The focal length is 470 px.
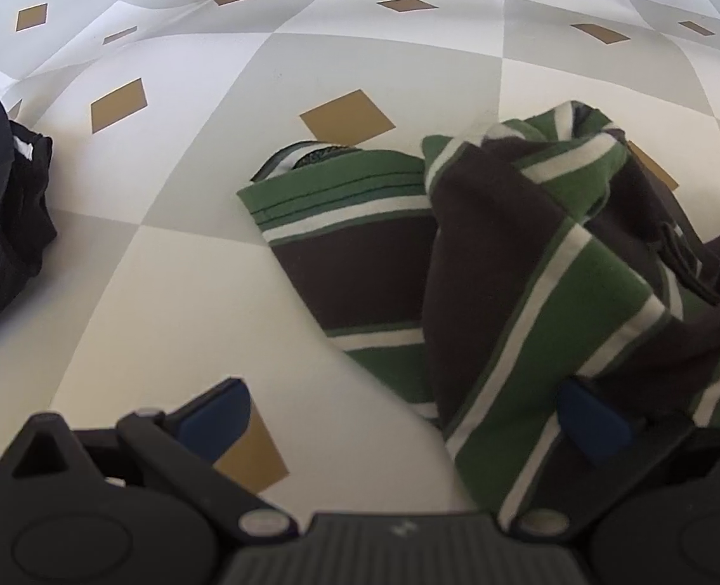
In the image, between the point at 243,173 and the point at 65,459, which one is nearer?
the point at 65,459

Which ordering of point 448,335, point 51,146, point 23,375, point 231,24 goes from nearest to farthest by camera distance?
point 448,335, point 23,375, point 51,146, point 231,24

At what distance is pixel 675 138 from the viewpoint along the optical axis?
0.25 metres

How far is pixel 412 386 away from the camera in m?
0.17

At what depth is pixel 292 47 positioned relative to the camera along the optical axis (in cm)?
30.6

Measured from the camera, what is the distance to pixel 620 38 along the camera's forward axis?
31.9cm

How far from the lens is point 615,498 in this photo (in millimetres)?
61

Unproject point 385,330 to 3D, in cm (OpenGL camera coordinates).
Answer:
(1.0, -1.5, -18.3)

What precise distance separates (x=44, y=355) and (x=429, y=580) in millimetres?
211

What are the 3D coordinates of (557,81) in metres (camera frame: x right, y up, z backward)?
(0.133, 0.144, -0.279)

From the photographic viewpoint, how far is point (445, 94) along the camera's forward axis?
271mm

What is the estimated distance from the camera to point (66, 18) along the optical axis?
452 millimetres

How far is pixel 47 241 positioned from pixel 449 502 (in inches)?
9.13

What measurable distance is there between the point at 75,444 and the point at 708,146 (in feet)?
1.19

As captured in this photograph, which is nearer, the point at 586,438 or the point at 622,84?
the point at 586,438

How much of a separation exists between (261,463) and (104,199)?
175 mm

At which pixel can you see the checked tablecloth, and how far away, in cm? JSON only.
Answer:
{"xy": [367, 25], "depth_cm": 32.4}

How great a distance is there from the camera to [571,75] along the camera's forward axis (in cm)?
28.3
